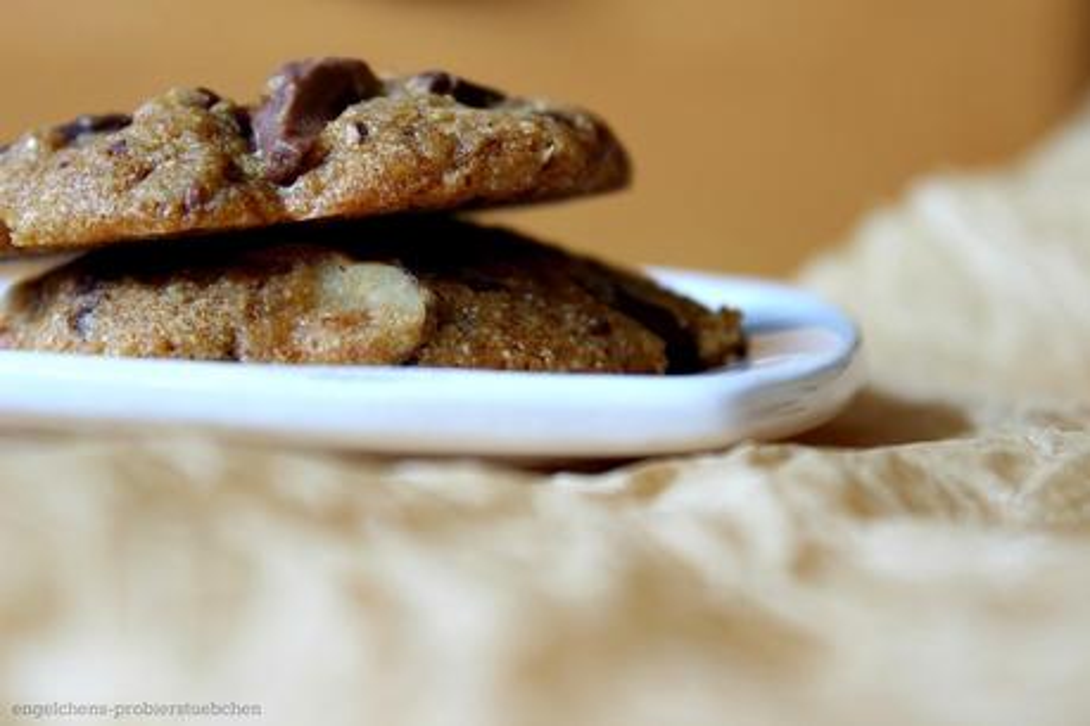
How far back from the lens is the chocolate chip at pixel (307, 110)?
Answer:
Depth: 251mm.
